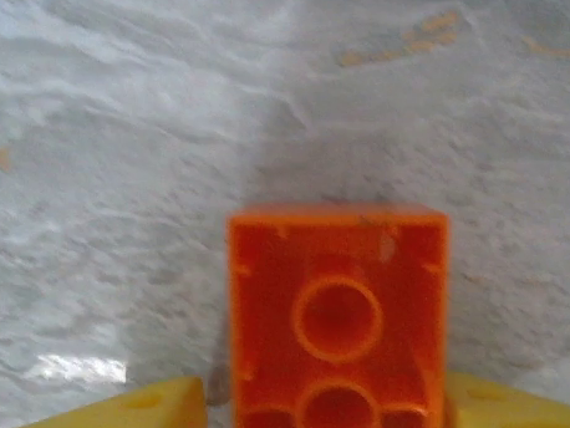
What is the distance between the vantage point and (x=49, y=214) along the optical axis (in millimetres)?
94

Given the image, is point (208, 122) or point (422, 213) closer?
point (422, 213)

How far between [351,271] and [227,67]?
0.143 feet

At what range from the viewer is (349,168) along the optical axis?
90 mm

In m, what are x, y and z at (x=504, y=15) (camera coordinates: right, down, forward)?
(0.040, -0.036, 0.085)

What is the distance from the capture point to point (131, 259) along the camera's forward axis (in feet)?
0.309

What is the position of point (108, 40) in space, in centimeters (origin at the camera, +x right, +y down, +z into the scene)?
(-3.2, -3.1, 8.9)

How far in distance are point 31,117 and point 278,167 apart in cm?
4.6

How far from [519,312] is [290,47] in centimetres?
6.6

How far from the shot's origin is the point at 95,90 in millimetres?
90

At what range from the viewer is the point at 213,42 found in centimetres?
8.8

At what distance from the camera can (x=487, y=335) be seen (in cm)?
9.3

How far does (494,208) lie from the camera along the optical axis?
8.9cm

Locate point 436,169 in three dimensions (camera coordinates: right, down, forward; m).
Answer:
(0.028, -0.008, 0.089)

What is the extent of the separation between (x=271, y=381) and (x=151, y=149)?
4.7 cm

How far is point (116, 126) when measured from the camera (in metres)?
0.091

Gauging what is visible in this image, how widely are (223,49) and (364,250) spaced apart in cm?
4.4

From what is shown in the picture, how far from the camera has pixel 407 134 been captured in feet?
0.291

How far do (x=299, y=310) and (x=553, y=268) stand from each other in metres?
0.053
